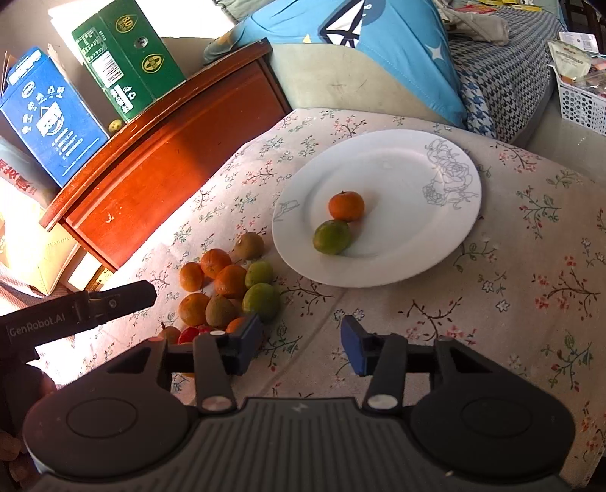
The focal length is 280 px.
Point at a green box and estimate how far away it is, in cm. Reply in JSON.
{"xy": [127, 58], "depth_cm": 27.9}
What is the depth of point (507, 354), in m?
0.13
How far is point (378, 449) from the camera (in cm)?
4.2
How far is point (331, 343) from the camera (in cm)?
19.5
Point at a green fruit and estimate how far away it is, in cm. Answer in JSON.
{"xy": [333, 234], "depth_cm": 22.2}
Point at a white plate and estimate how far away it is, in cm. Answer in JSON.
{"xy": [419, 187], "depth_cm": 24.0}
